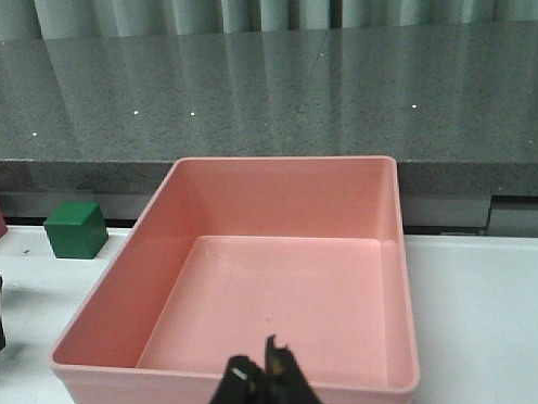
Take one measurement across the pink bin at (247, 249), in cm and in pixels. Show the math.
Physical size ≈ 23.5 cm
Edges: (91, 293), (411, 316)
Size in pixels = √((411 − 91)² + (316 − 293)²) = 321 px
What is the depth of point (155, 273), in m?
0.519
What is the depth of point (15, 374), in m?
0.488
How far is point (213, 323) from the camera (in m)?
0.515
